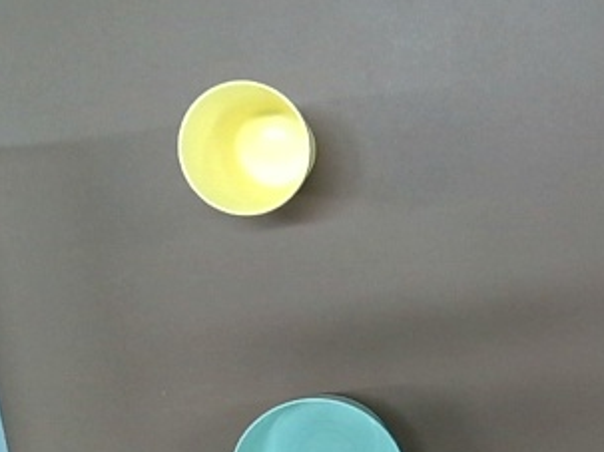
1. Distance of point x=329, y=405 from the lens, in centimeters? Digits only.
54.5
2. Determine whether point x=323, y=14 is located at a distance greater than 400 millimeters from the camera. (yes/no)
yes
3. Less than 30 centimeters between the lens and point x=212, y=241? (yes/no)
no
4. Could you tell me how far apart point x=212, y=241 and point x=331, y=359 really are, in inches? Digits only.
4.6
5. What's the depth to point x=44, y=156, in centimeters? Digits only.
56.6
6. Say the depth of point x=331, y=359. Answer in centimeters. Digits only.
54.4
